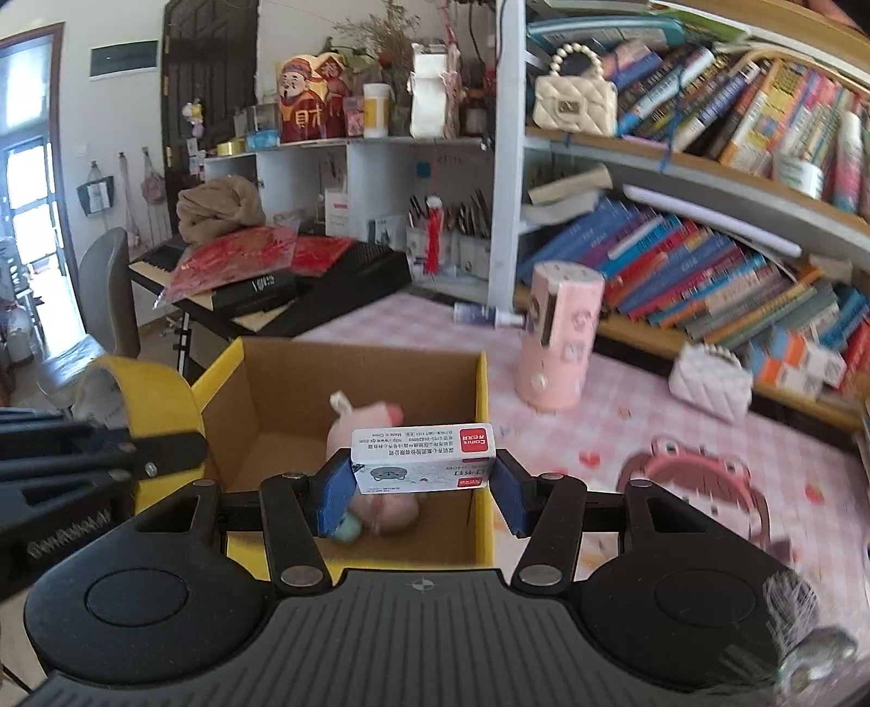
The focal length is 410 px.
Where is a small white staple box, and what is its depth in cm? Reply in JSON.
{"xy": [436, 457], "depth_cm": 12.9}
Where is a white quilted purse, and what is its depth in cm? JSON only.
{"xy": [572, 104], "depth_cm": 45.4}
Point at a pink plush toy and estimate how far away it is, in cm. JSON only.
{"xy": [385, 514], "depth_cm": 28.8}
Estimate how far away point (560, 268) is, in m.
0.424
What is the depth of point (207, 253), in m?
0.881
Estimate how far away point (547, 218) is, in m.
0.589
